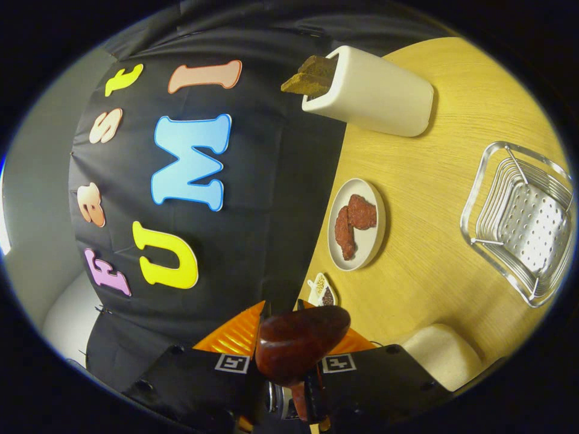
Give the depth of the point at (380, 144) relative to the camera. 356 mm
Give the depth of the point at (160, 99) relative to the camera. 482 mm
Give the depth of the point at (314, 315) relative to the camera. 67 mm
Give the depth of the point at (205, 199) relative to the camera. 599 mm
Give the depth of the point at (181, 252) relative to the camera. 625 mm
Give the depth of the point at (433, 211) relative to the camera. 218 mm
